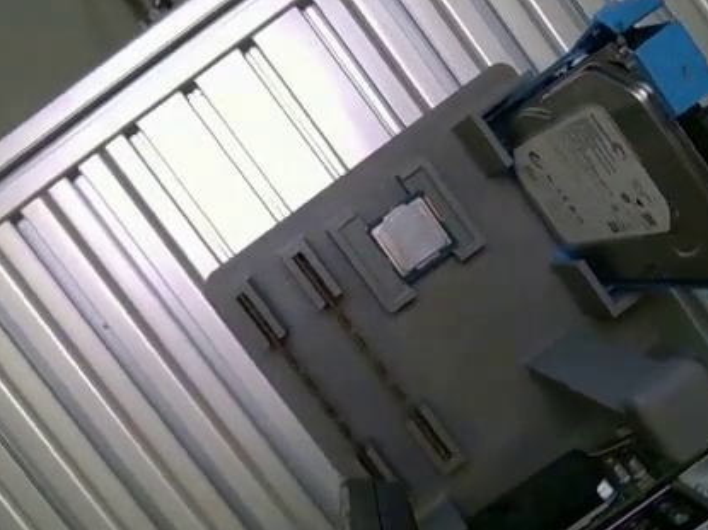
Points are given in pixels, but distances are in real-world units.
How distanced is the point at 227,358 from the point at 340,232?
0.309 ft

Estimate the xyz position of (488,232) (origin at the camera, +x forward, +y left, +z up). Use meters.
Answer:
(0.373, -0.073, 0.017)

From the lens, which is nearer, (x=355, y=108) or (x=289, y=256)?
(x=289, y=256)

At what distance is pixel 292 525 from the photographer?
37.3 centimetres

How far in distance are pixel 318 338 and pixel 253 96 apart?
0.137m

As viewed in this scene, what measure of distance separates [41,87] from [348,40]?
920mm

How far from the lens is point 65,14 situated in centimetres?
112.1

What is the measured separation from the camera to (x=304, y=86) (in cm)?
37.3

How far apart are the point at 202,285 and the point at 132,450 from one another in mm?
101

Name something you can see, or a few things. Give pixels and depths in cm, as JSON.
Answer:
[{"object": "holder", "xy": [461, 338], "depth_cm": 37.2}, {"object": "square processor chip", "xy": [413, 237], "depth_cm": 35.9}]

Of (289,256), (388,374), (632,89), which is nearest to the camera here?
(632,89)

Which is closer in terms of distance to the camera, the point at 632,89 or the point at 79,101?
the point at 632,89

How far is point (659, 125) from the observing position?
0.232m

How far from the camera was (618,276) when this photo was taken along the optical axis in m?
0.337

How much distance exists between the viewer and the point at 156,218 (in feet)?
1.209

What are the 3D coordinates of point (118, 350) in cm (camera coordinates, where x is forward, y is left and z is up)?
(36.7, 13.1, -4.7)

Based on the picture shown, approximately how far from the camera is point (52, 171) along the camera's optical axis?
0.363 meters

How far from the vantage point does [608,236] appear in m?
0.318
